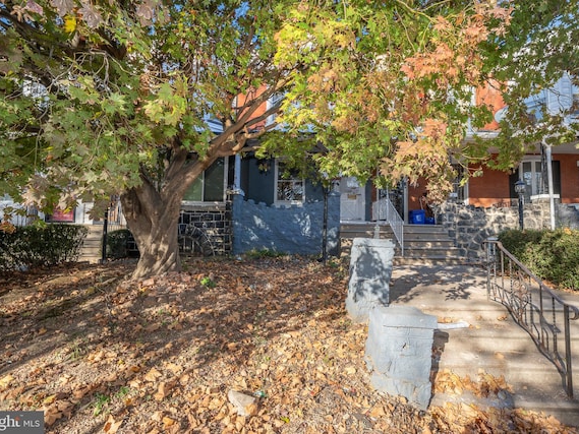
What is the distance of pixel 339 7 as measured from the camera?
4.03m

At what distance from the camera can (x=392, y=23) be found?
4.11 meters

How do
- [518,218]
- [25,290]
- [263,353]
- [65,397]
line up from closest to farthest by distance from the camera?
1. [65,397]
2. [263,353]
3. [25,290]
4. [518,218]

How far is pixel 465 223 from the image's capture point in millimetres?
9576

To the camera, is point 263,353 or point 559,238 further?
point 559,238

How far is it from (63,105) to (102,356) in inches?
115

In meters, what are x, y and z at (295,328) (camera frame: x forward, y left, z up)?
(4.64, -0.09, -1.63)

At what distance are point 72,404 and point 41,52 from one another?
4.54 m

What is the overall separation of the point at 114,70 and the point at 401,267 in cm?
699

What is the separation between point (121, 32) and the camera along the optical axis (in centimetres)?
380

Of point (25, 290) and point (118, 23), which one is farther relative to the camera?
point (25, 290)

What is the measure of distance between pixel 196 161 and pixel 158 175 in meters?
2.83

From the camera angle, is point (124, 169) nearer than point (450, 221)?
Yes

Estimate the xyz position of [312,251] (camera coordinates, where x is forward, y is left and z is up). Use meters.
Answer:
(10.00, -0.75, -1.09)

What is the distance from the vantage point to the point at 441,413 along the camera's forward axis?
329 centimetres

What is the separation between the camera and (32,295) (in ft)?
18.3

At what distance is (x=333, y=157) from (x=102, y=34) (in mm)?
4049

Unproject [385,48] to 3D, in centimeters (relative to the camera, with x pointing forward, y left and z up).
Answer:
(441, -135, 237)

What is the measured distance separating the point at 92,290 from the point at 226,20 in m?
5.15

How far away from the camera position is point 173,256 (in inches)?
245

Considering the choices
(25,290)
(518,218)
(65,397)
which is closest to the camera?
(65,397)

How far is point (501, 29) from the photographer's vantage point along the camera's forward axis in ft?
10.1

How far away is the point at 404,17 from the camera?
4289mm
